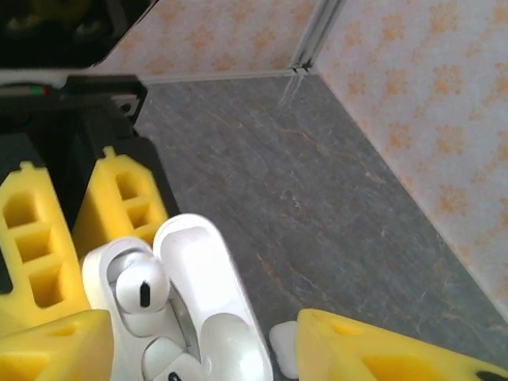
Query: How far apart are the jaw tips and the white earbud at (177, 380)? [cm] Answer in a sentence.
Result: The white earbud at (177, 380) sits 2.8 cm from the gripper's fingertips.
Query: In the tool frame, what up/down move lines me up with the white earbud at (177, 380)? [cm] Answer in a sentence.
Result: The TCP, moving up or down in the tool frame to center on the white earbud at (177, 380), needs to go 2.6 cm down.
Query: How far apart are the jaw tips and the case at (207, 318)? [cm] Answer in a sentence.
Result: The case at (207, 318) sits 2.7 cm from the gripper's fingertips.
